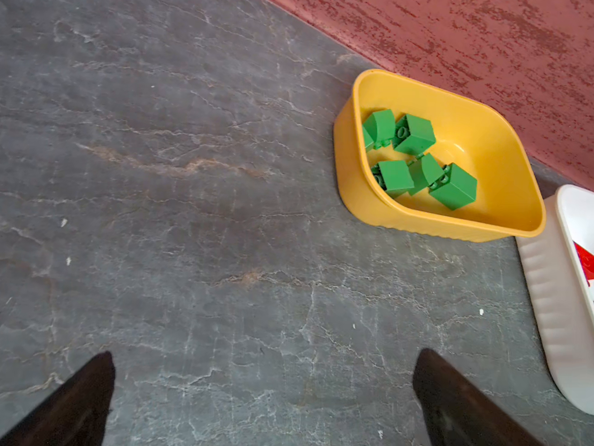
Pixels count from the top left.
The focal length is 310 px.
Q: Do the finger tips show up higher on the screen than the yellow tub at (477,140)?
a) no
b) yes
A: a
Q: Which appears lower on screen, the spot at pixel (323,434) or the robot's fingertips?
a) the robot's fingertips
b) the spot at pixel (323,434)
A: b
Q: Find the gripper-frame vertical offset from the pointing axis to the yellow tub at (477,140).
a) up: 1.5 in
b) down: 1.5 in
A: b
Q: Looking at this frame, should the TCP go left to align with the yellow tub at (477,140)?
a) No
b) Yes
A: a
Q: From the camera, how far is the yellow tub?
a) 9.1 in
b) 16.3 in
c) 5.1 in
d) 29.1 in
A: b
